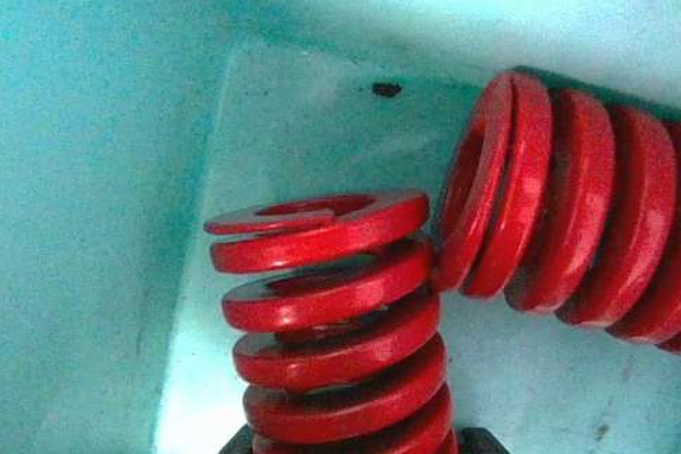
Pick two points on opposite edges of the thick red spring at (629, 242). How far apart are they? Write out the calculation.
Real size ≈ 2.7 cm
Endpoints: (607, 329), (662, 121)
Apparent size = sqrt((662 - 607)^2 + (329 - 121)^2) = 215 px
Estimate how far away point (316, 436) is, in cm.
6.6
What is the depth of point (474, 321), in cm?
9.7
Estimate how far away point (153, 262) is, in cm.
8.9
